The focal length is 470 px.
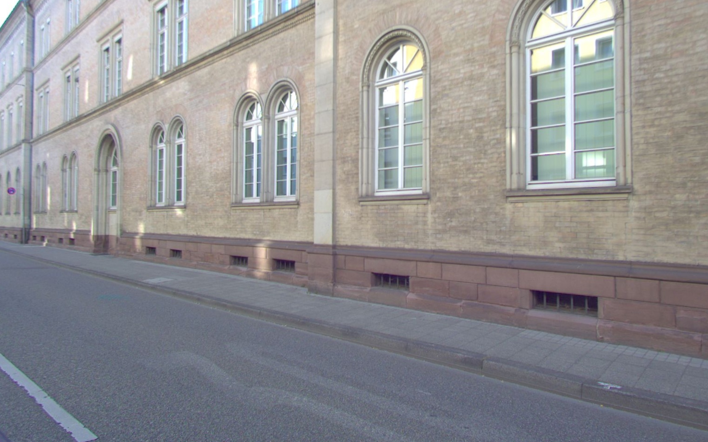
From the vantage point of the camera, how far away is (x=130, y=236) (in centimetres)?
1676

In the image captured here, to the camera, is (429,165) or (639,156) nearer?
(639,156)

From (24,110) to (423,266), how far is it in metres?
29.7

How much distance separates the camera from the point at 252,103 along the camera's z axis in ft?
39.1

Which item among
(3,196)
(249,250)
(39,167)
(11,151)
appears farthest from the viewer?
(3,196)

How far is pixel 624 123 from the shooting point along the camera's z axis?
5.43 metres

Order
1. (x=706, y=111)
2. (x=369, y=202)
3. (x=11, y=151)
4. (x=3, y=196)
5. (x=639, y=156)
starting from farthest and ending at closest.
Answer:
(x=3, y=196) > (x=11, y=151) > (x=369, y=202) > (x=639, y=156) > (x=706, y=111)

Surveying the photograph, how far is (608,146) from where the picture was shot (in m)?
6.10

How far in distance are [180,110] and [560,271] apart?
1216 cm

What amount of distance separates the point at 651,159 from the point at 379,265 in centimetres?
426

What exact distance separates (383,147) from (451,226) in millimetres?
2049

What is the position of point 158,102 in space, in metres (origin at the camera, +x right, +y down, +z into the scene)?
(-6.43, -3.81, 15.24)

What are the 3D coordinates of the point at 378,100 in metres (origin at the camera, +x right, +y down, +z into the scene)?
(0.45, -2.15, 8.48)

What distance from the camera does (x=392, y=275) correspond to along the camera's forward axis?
780 cm

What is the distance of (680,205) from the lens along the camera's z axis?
199 inches

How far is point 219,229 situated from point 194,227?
147 centimetres

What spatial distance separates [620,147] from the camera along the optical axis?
18.0 ft

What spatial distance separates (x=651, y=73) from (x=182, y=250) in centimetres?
1223

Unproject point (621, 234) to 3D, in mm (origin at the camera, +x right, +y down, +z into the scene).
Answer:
(3134, 147, 5439)

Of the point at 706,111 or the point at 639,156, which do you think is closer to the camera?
the point at 706,111

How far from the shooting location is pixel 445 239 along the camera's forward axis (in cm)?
716

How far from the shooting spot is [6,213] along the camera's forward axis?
31.4 meters

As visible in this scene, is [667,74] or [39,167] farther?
[39,167]
